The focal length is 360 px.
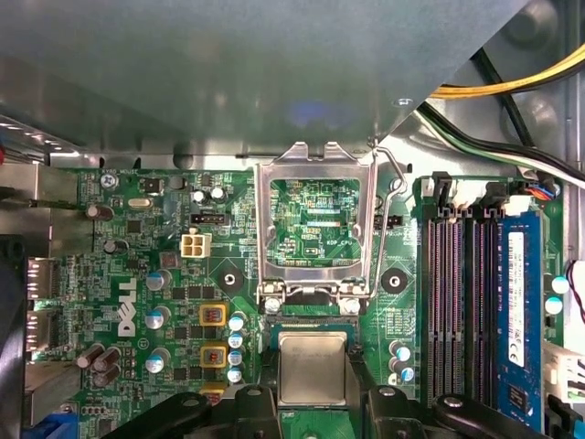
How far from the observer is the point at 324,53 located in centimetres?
7.4

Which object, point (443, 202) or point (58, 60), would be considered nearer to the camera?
point (58, 60)

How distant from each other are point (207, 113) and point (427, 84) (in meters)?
0.065

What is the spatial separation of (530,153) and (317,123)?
4.34 inches

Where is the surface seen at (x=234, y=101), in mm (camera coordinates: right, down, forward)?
(-17, -35, 103)

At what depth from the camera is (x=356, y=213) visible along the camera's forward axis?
167mm

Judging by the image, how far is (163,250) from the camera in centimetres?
16.5

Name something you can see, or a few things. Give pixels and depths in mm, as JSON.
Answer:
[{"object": "socket", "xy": [311, 320], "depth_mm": 162}, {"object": "circuit board", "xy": [402, 320], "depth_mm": 166}, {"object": "cpu", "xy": [313, 369], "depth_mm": 157}]

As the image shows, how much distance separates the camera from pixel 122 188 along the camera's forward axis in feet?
0.541

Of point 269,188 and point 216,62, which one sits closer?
point 216,62

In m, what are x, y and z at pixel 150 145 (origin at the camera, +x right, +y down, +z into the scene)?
(-0.061, -0.034, 0.155)

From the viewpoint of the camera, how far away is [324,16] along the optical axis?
0.200 feet

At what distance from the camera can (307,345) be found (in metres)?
0.158

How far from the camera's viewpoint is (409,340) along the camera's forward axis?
16.7 centimetres

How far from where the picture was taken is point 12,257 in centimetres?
10.6

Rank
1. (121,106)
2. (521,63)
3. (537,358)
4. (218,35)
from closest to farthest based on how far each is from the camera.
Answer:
1. (218,35)
2. (121,106)
3. (537,358)
4. (521,63)

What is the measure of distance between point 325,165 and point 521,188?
0.303 ft

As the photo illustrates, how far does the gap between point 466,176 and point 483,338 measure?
0.075 m
